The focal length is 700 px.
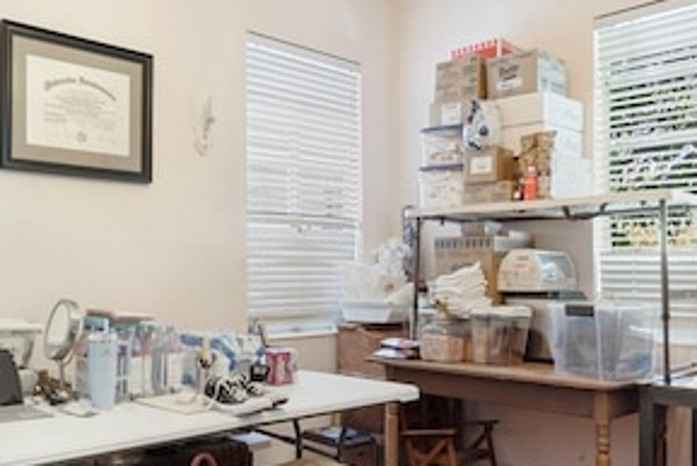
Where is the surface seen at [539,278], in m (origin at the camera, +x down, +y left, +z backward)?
(0.24, -0.90, -3.66)

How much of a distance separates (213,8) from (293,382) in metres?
2.00

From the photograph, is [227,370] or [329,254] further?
[329,254]

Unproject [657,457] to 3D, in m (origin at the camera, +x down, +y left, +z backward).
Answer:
(1.00, -1.32, -3.31)

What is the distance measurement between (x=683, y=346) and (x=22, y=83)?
3267 millimetres

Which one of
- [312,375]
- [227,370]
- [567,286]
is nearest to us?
[227,370]

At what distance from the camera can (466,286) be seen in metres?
3.72

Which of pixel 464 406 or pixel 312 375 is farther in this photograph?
pixel 464 406

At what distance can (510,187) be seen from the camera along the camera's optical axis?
3725 millimetres

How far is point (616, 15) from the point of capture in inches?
154

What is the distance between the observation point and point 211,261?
138 inches

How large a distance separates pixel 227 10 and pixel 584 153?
200 cm

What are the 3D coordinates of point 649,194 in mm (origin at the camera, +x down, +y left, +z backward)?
(-146, -1209, -3196)

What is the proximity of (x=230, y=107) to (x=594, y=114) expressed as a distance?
188 centimetres

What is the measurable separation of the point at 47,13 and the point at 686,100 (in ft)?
9.76

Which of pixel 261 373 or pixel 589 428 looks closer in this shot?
pixel 261 373

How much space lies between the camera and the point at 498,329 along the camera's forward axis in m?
3.70

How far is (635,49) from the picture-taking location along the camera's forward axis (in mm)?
3863

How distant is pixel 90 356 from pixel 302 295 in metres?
1.93

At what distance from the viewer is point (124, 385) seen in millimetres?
2349

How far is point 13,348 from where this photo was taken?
2367mm

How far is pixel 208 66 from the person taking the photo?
3562mm

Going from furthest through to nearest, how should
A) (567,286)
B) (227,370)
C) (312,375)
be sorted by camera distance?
(567,286)
(312,375)
(227,370)
